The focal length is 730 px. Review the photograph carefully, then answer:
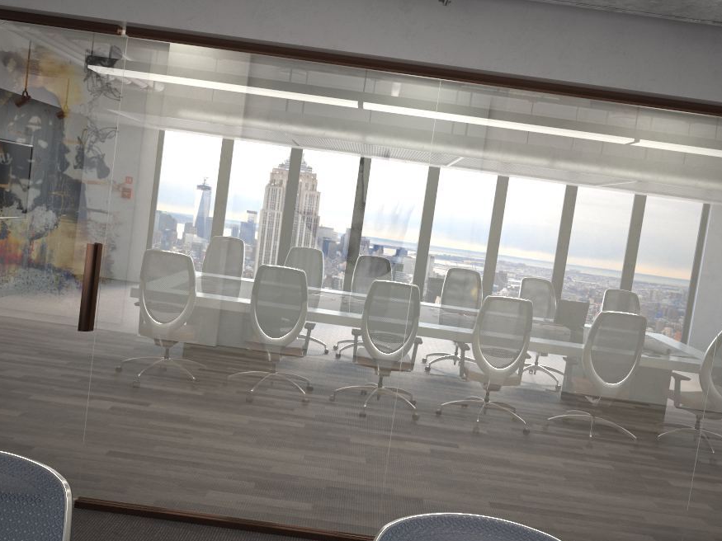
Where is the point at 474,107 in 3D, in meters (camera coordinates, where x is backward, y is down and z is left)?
(-3.59, -0.80, -0.56)

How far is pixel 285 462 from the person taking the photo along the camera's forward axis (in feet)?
12.3

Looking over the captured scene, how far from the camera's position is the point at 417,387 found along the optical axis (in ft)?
12.2

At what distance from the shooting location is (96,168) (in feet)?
12.0

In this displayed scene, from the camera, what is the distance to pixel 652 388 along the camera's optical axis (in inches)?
145

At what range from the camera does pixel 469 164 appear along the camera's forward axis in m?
3.61

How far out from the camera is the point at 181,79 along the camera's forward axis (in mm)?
3601

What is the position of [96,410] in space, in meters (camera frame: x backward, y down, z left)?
(-3.74, 0.71, 1.35)

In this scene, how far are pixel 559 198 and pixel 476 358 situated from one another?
2.95 feet

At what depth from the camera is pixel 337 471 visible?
3.75m

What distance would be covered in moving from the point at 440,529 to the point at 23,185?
3074 mm

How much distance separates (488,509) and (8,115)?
123 inches

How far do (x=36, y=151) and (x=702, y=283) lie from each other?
3.38 metres

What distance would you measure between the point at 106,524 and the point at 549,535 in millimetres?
2884

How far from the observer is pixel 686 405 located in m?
3.70

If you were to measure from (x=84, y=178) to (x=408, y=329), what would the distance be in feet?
5.86

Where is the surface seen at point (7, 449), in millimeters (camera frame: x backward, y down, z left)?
(-3769, 920, 1810)

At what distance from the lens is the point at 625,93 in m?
3.55
